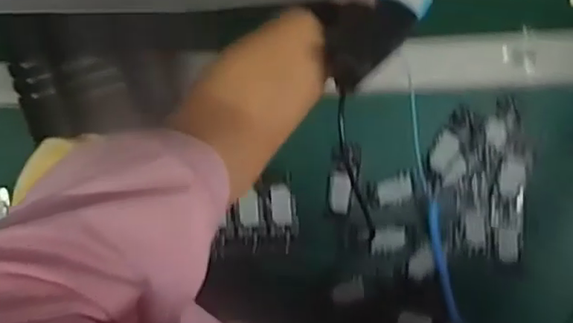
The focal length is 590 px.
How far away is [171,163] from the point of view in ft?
0.946

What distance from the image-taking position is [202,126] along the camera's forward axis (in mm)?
360

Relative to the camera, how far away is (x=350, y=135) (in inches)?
21.50

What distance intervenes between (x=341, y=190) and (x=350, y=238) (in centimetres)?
4.6

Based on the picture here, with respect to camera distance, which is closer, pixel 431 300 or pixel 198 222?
pixel 198 222

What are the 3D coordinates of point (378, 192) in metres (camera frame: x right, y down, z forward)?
(0.086, 0.029, 0.552)

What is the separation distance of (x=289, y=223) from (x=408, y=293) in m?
0.136

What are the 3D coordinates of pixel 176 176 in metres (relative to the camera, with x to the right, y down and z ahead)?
(-0.052, 0.007, 0.283)

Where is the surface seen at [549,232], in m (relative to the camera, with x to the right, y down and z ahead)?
(0.237, 0.064, 0.530)

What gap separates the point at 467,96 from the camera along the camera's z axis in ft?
1.774

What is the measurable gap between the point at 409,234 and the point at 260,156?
22.6cm

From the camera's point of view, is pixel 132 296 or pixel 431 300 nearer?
pixel 132 296

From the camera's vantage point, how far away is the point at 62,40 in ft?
1.811

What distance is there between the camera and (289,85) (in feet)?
1.265

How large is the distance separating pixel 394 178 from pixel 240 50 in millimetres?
233

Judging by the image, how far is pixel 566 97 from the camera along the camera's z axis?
0.511 metres

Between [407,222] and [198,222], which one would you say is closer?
[198,222]

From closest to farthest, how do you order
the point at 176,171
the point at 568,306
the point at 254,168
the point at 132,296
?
1. the point at 132,296
2. the point at 176,171
3. the point at 254,168
4. the point at 568,306

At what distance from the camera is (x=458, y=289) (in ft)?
1.797

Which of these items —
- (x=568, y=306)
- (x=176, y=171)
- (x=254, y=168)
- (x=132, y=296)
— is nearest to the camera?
(x=132, y=296)

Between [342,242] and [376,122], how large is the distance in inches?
4.60

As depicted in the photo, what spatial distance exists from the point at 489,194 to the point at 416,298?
0.119 m

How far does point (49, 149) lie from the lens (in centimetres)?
35.3
